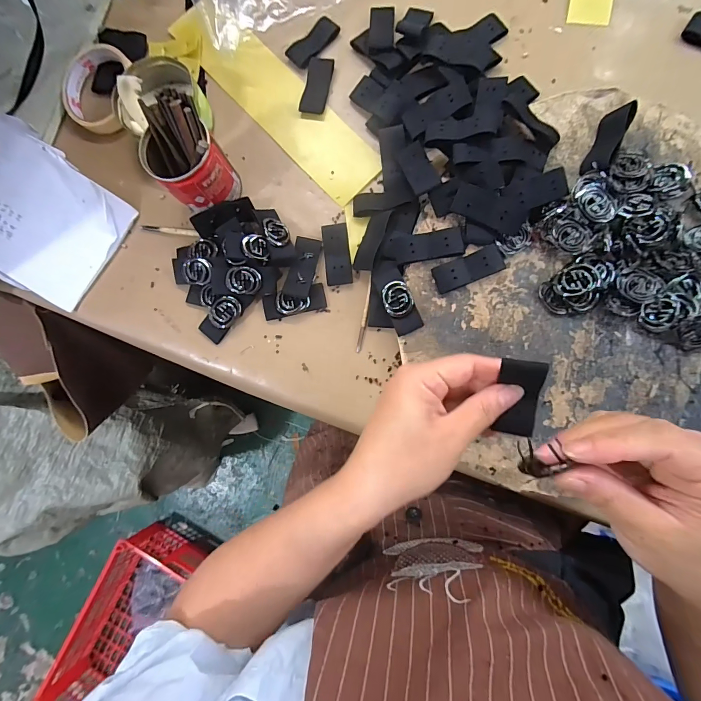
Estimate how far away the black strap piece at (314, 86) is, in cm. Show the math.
Opposite edges: (323, 58), (310, 115)
True span ≈ 6.1 cm
Span in the image = sqrt((323 - 310)^2 + (115 - 58)^2) = 58 px
Focal length ≈ 360 px
Distance = focal length * true span / span in the image = 360 * 6.1 / 58 = 37.9 cm
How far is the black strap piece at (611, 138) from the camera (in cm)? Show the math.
Opposite edges: (632, 100), (598, 171)
True span ≈ 6.9 cm
Span in the image = sqrt((632 - 598)^2 + (171 - 100)^2) = 79 px
Distance = focal length * true span / span in the image = 360 * 6.9 / 79 = 31.4 cm
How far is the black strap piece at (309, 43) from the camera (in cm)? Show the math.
Opposite edges: (333, 21), (292, 63)
True span ≈ 6.2 cm
Span in the image = sqrt((333 - 292)^2 + (63 - 21)^2) = 59 px
Distance = focal length * true span / span in the image = 360 * 6.2 / 59 = 37.8 cm
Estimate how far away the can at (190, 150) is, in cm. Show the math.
Opposite edges: (142, 98), (208, 208)
True span ≈ 11.8 cm
Span in the image = sqrt((208 - 142)^2 + (208 - 98)^2) = 128 px
Distance = focal length * true span / span in the image = 360 * 11.8 / 128 = 33.2 cm
